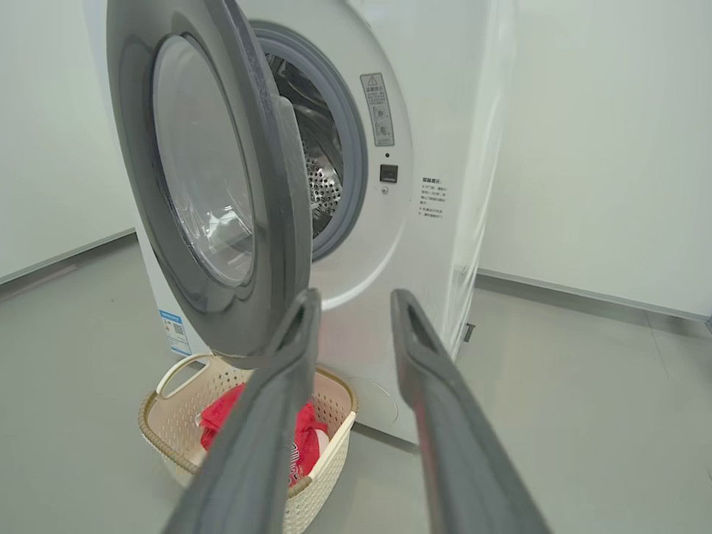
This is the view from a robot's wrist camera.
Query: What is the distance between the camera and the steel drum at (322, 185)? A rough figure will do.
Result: 19 in.
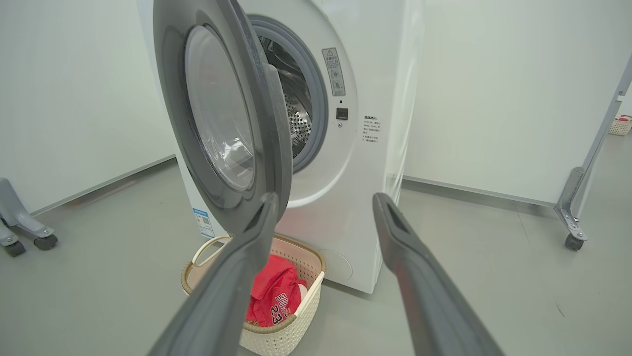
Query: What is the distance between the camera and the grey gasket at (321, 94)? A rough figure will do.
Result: 17 in.
